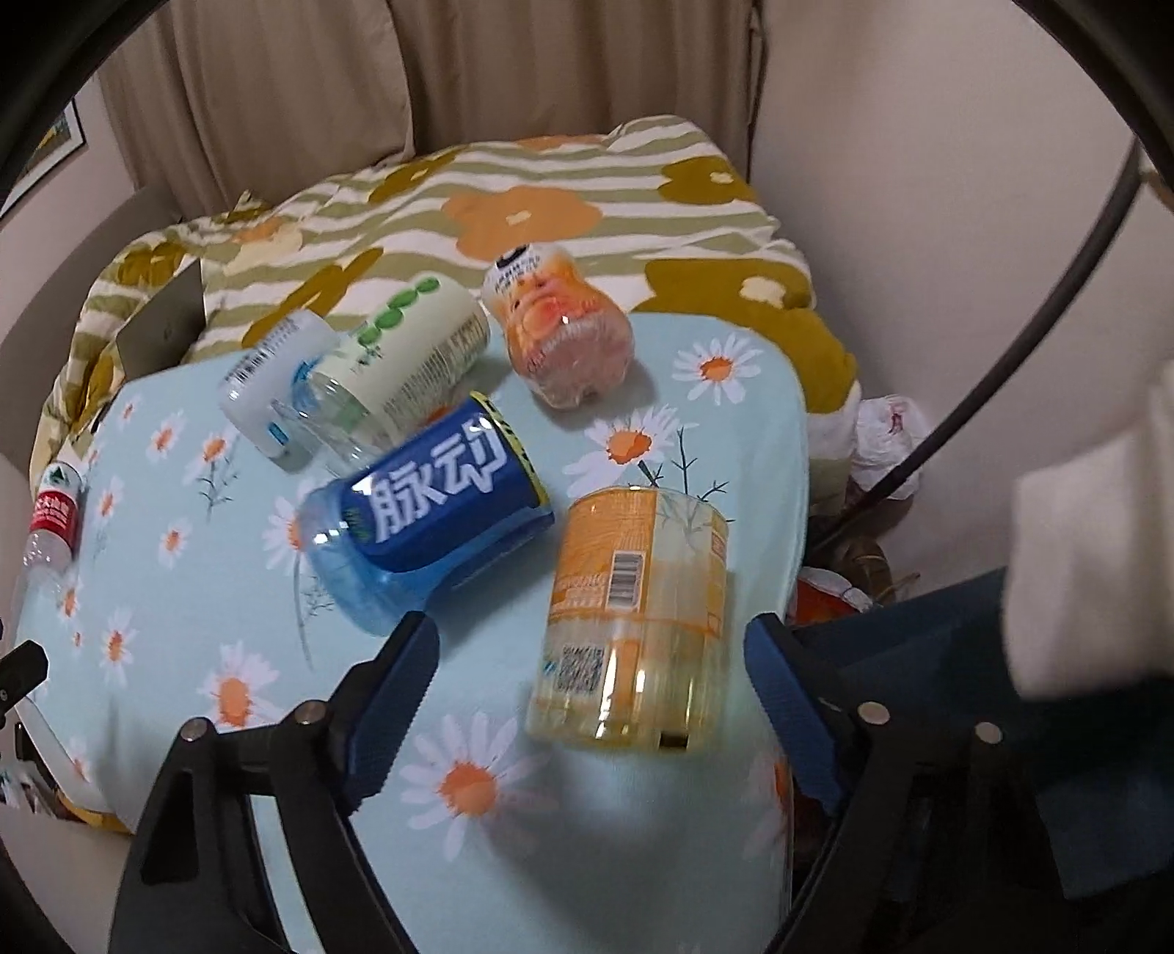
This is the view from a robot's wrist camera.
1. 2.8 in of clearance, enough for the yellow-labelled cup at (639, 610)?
Yes
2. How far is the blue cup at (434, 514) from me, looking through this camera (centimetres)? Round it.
Roughly 14 cm
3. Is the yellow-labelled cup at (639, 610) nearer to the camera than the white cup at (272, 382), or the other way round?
The yellow-labelled cup
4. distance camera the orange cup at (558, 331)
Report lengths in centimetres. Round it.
Roughly 19 cm
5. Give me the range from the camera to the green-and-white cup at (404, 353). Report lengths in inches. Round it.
Roughly 7 in
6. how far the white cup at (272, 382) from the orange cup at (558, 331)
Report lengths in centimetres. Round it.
Roughly 16 cm
